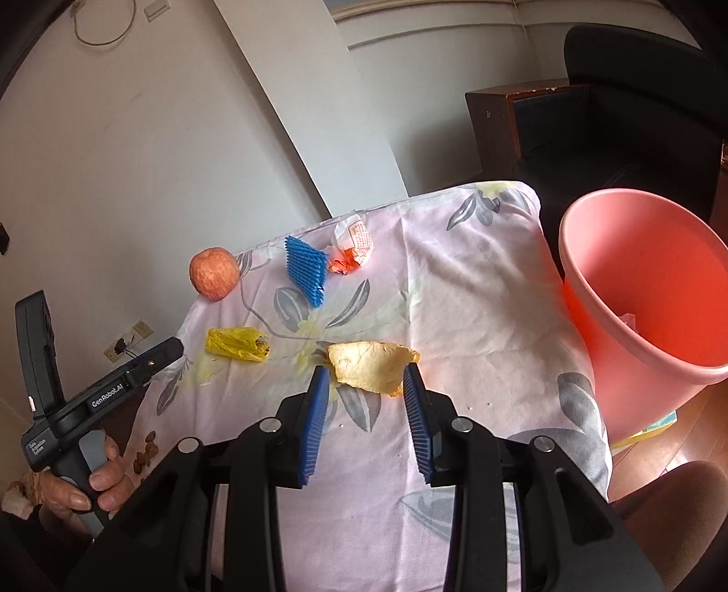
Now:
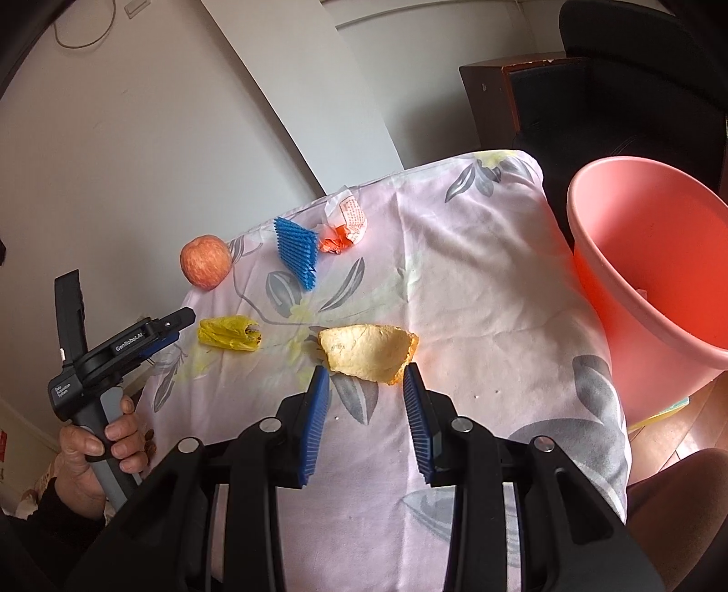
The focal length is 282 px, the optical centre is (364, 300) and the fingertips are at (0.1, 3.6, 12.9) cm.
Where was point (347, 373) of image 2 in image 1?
[352, 384]
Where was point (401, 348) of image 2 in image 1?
[403, 363]
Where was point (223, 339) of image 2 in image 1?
[231, 348]
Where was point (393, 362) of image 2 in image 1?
[395, 375]
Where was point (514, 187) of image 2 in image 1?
[512, 218]
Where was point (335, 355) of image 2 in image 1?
[341, 368]
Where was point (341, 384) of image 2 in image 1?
[346, 395]
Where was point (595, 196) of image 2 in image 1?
[588, 226]
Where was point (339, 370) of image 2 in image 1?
[345, 381]
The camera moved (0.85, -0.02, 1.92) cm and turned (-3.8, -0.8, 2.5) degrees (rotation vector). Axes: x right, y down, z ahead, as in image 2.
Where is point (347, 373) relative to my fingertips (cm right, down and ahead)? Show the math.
Same point in image 1: (352, 384)
Lens distortion: too large to triangulate
Estimated depth ≈ 19.1 cm
Right of the camera ≈ -1.2 cm
Down from the camera ≈ 5.1 cm
From the fingertips = (right, down, depth) - fingertips = (-1.2, 5.1, 19.1) - (0.1, 3.6, 12.9) = (-1.3, 1.5, 6.2) cm
Between the fingers? no
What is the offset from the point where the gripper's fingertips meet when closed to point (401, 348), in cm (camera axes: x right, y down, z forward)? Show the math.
Same point in image 1: (403, 363)
Lens distortion: small
Without the rotation = (403, 363) rotated by (3.8, 0.8, -2.5) degrees = (409, 342)
Parallax in x = 409 - 401 = 8 px, too small to triangulate
Estimated depth ≈ 17.3 cm
Right of the camera = (x - centre x) · depth / focal length = (401 - 364) · 17.3 / 282 = 2.3 cm
Down from the camera = (y - centre y) · depth / focal length = (348 - 300) · 17.3 / 282 = 2.9 cm
From the fingertips = (right, down, depth) - fingertips = (2.3, 2.9, 17.3) - (0.1, 3.6, 12.9) = (2.2, -0.7, 4.4) cm
Between the fingers? no
